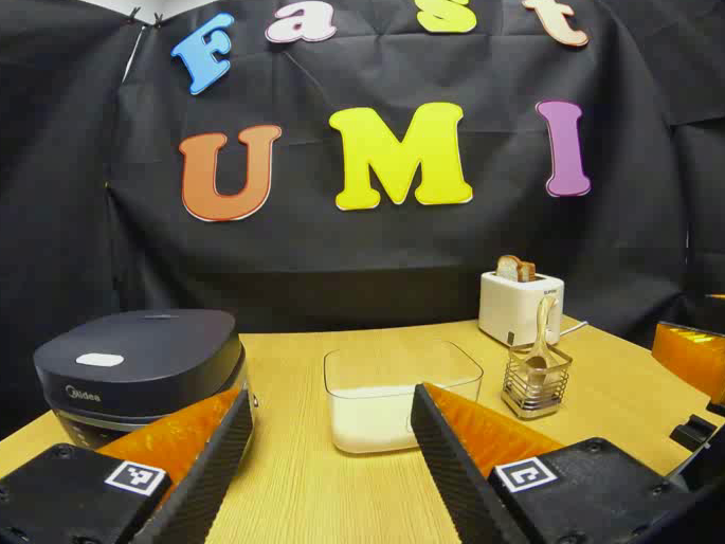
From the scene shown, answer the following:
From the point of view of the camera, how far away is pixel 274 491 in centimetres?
27.0

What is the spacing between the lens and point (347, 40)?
72.3 centimetres

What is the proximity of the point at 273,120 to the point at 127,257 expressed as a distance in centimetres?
62.8

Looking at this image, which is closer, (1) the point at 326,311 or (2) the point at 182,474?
(2) the point at 182,474

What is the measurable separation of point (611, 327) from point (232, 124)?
1197mm

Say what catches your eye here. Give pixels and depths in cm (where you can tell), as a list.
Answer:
- wire chopstick holder (536, 382)
- dark rice cooker (139, 375)
- wooden table (319, 512)
- white toaster (519, 306): 59.0 cm

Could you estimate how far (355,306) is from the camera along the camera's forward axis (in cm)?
84.5

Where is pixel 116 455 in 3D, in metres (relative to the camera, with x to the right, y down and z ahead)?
(-0.078, 0.071, 0.072)

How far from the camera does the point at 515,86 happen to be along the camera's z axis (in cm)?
67.5

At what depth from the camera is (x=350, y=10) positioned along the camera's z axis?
2.308ft

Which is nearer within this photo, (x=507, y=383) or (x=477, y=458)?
(x=477, y=458)

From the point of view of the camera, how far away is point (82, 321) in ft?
2.375

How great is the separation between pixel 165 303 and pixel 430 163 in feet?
2.744

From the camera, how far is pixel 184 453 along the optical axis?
8.6 cm

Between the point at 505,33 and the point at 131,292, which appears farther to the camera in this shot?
the point at 131,292

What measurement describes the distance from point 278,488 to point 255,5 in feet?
4.466

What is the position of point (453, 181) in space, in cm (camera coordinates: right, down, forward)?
(21.8, -23.9, 74.9)

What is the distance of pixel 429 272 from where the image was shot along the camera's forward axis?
811mm
